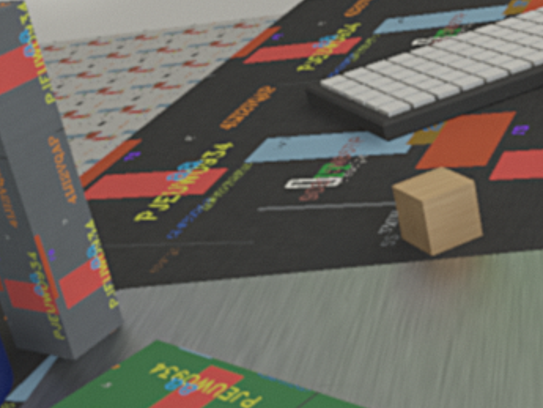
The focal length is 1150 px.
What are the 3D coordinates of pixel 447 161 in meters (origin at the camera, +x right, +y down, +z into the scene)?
(0.108, -0.026, 0.703)

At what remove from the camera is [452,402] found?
461mm

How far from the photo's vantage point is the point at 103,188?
79.7 centimetres

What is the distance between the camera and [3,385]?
54.6cm

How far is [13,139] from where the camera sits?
1.731 feet

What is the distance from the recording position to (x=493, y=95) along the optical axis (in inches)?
30.50

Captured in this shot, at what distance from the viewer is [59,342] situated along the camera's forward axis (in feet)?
1.861

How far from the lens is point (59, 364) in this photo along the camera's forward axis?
56.6cm

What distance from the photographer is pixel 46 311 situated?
1.842 feet

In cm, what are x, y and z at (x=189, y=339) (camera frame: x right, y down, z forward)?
(-4.0, 6.6, 56.1)

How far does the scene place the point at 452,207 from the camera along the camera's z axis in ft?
1.920
